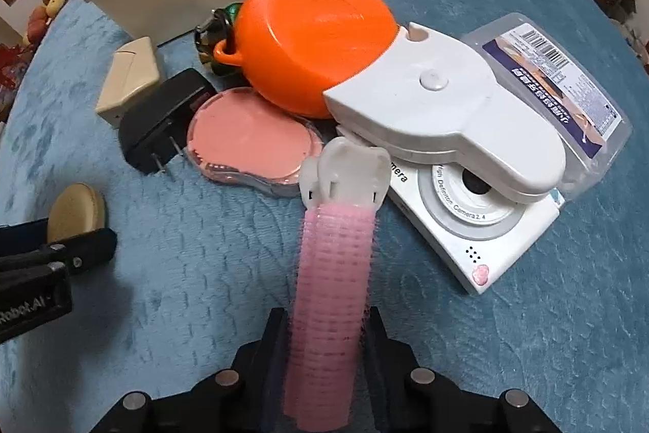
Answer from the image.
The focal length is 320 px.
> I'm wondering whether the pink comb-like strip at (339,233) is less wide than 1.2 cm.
no
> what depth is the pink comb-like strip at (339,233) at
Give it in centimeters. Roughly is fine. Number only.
10
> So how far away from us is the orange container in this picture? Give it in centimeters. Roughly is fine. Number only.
10
